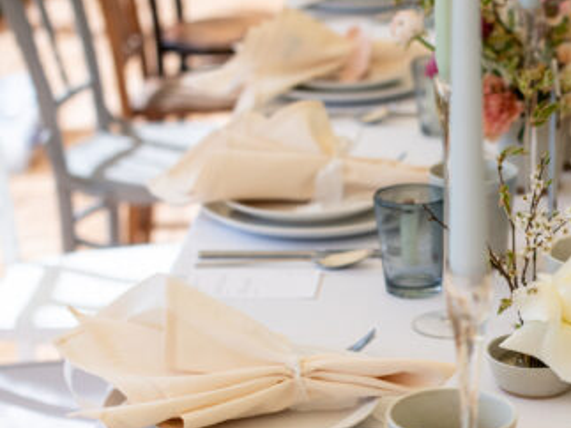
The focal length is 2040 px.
Would the spot at pixel (154, 386) be farther from the viewpoint than the spot at pixel (273, 305)?
A: No
B: Yes
A

How far away does the folded napkin at (220, 365) sit from the point where this was shot?
A: 1.1 m
B: 1.8 m
C: 0.7 m
D: 3.1 m
B

How much distance lies between the spot at pixel (273, 305) and the spot at pixel (154, 386), point to point?
A: 0.7 m
B: 2.8 m
C: 1.4 m
D: 0.4 m
D

What depth does the camera see the spot at pixel (138, 326) at?
A: 1.1 m
B: 1.9 m
B

How much is the distance from the folded napkin at (220, 365) to the spot at pixel (138, 326)? A rough figure will do.
0.1 m

depth of the spot at pixel (561, 303)
A: 1.8 m
B: 0.8 m
C: 0.4 m
A

